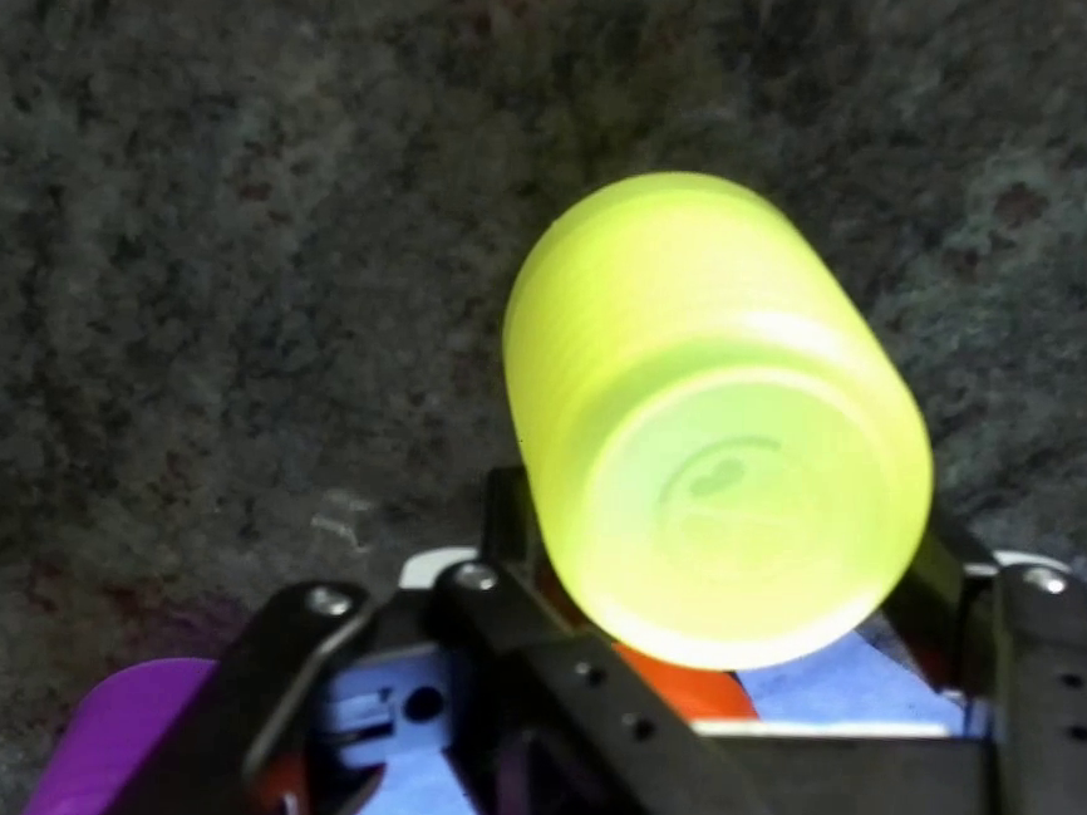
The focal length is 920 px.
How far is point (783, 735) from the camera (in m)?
0.096
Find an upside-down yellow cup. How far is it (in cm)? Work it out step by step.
Pixel: (722, 428)
Opposite edges: (540, 523), (866, 322)
Apparent size = √((866 − 540)² + (523 − 322)²) = 383 px
Real size ≈ 5.5 cm
Distance from the camera = focal length × real size / apparent size = 920 × 5.5 / 383 = 13.2 cm
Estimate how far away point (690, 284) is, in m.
0.138
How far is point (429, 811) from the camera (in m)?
0.262
